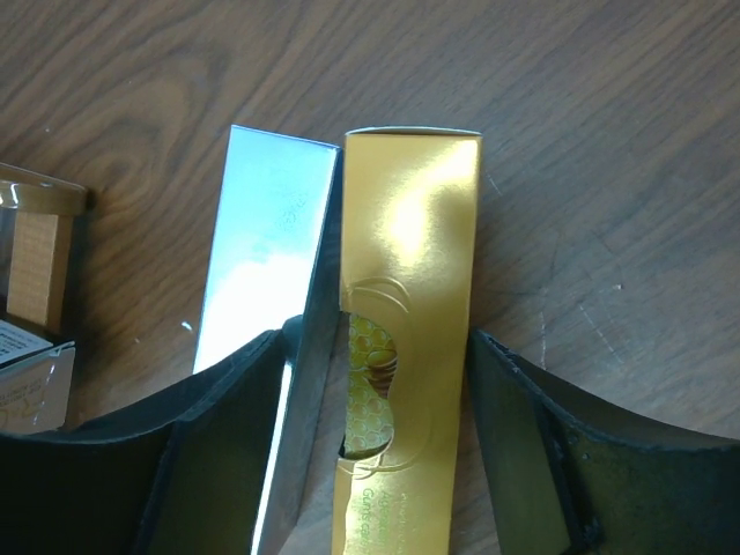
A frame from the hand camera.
lateral correction for the gold toothpaste at (411,254):
1.1 cm right
the gold toothpaste at (411,254) along-axis distance ahead of gripper:
1.1 cm
